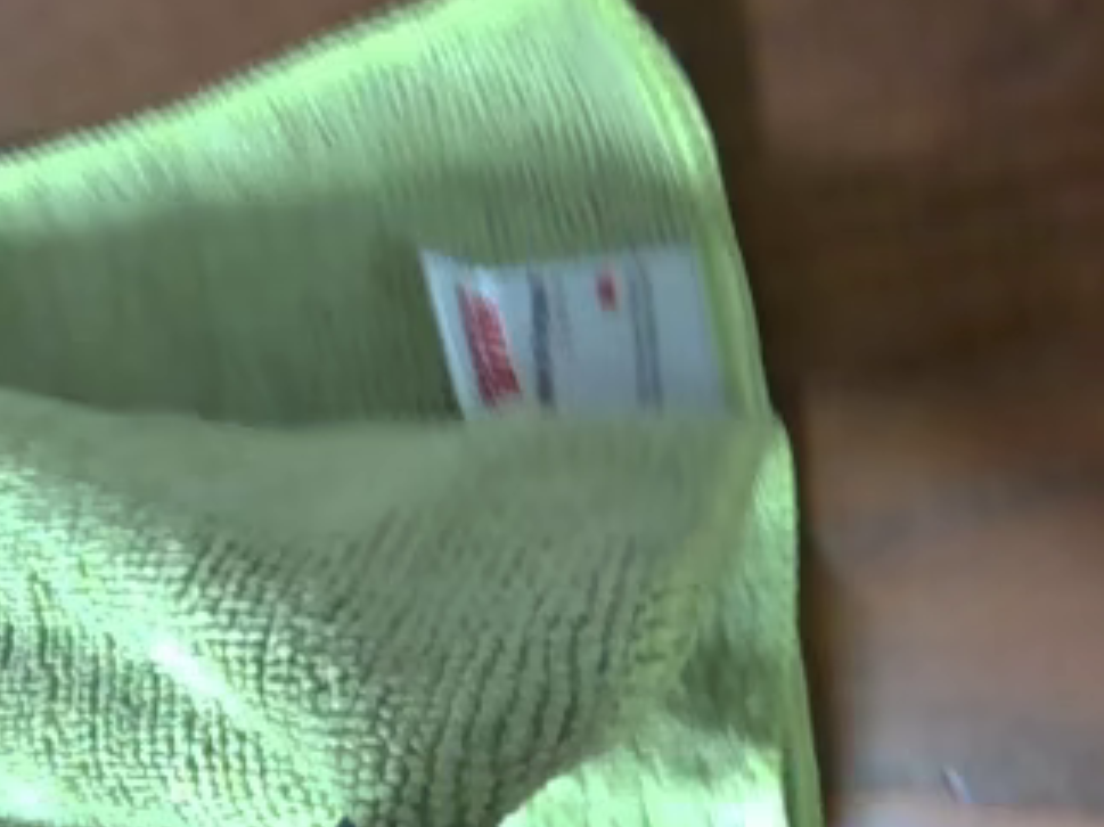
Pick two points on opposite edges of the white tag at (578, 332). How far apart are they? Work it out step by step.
Real size ≈ 3.5 cm
Edges: (441, 337), (707, 329)
Apparent size = √((707 − 441)² + (337 − 329)²) = 266 px
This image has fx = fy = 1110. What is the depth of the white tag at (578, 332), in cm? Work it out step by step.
Depth = focal length × real size ÷ apparent size = 1110 × 3.5 ÷ 266 = 14.6 cm
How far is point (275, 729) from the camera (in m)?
0.10
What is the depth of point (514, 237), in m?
0.14
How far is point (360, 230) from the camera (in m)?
0.16
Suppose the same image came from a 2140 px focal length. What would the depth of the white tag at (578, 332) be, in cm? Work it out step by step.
Depth = focal length × real size ÷ apparent size = 2140 × 3.5 ÷ 266 = 28.2 cm
